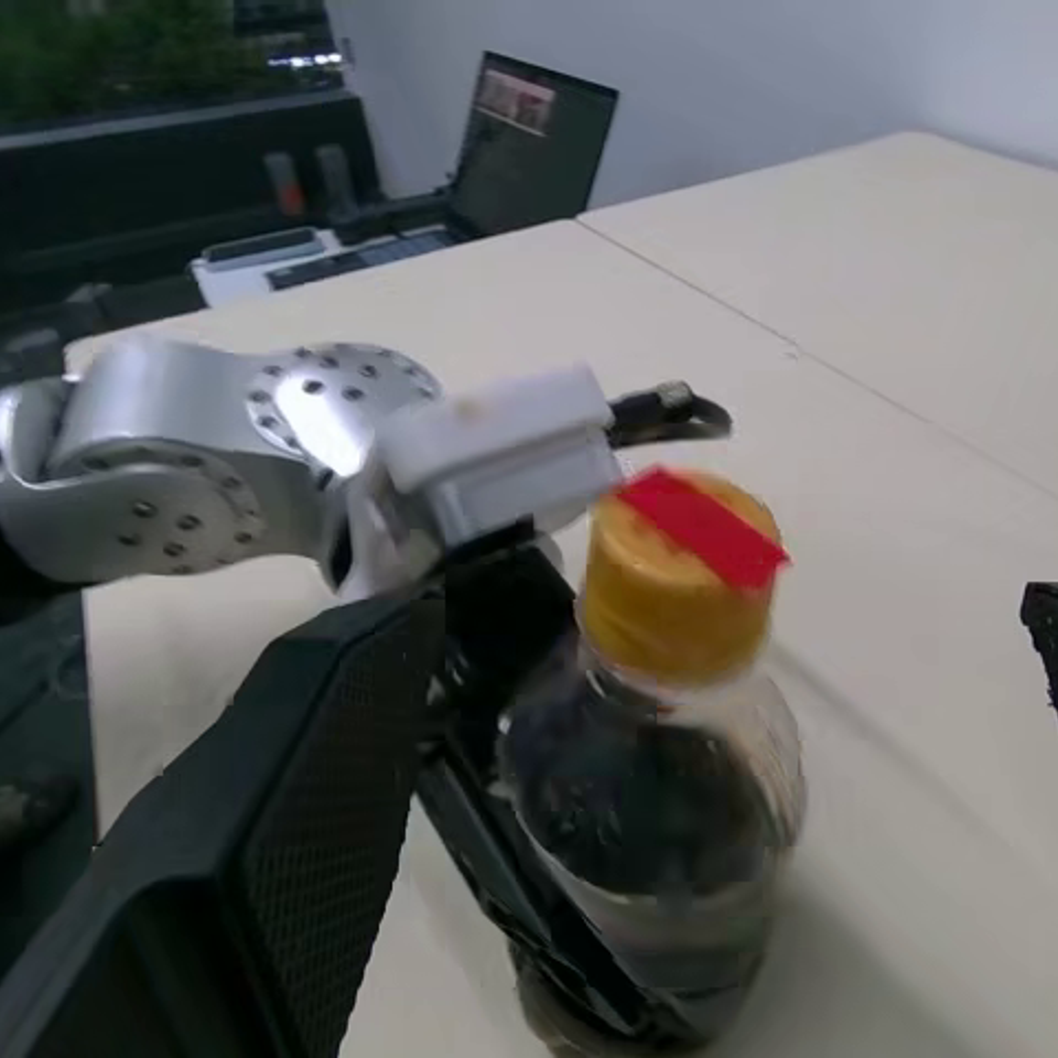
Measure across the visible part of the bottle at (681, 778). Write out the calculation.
Physical size ≈ 5.7 cm
Endpoints: (511, 708), (798, 827)
Size in pixels = √((798 - 511)² + (827 - 708)²) = 311 px
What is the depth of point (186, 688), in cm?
32.1
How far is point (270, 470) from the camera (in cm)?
23.1
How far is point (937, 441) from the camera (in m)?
0.418
